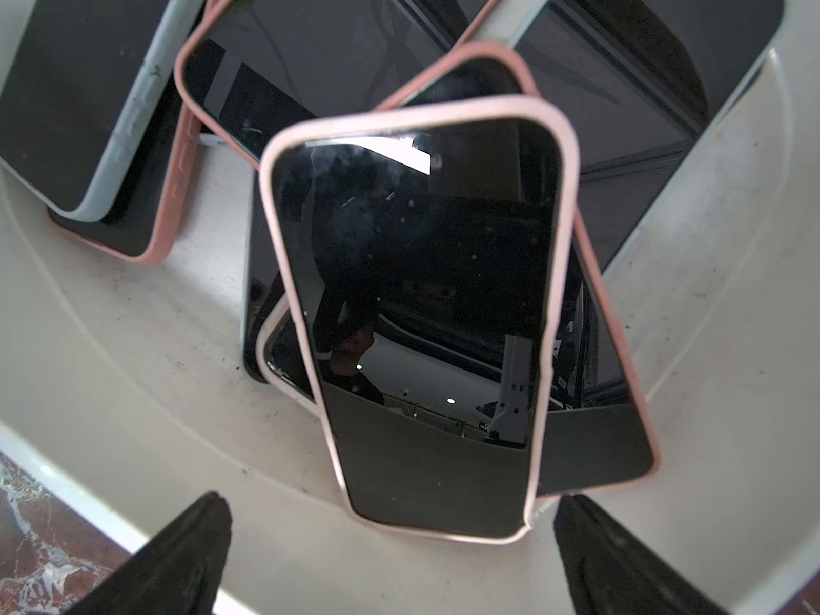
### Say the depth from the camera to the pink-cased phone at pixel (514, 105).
0.072 m

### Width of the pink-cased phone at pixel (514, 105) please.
0.077 m

